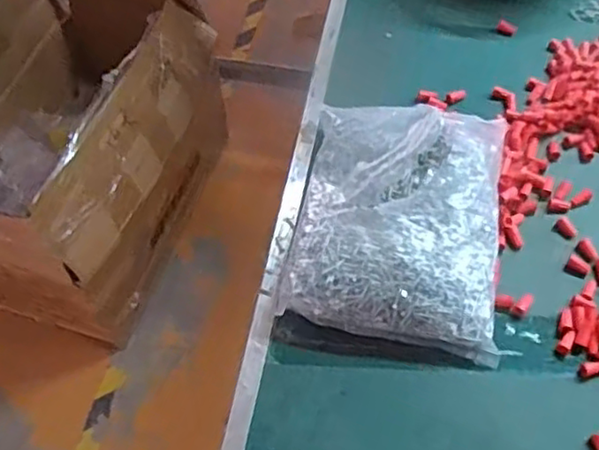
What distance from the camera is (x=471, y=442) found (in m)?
0.57

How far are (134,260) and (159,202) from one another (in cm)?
12.7

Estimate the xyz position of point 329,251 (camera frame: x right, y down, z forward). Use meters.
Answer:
(0.028, 0.025, 0.639)

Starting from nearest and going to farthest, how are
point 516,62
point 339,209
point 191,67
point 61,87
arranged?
point 339,209 < point 516,62 < point 191,67 < point 61,87

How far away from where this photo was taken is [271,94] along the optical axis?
1894 mm

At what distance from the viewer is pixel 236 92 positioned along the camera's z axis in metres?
1.84

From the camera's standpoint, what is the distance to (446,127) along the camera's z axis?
26.36 inches

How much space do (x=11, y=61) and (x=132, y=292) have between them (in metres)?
0.56

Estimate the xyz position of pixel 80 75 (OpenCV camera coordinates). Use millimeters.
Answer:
(-542, -369, 1650)

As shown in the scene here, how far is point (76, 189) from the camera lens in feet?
3.70

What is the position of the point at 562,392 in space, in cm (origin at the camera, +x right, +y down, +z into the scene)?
(23.5, 15.0, 59.9)

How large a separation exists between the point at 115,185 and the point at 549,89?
0.76 metres

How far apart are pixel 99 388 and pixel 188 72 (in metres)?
0.68

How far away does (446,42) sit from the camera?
0.85m

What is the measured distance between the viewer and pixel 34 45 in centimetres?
147.9

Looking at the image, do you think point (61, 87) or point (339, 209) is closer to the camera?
point (339, 209)

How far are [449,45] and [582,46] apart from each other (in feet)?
0.52

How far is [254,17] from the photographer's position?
6.616 feet

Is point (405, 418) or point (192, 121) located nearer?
point (405, 418)

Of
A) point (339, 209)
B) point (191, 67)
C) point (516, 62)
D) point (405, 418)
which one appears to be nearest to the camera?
point (405, 418)

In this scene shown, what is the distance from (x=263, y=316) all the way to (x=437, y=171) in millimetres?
220

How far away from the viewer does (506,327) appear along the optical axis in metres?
0.63

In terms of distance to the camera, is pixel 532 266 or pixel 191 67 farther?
pixel 191 67
